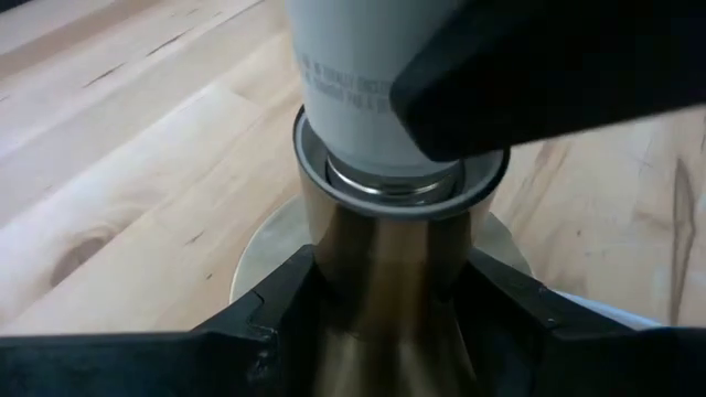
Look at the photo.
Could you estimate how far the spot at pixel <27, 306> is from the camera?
About 144 millimetres.
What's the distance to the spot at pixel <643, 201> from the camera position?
About 172 millimetres.
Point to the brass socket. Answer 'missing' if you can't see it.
<385, 275>
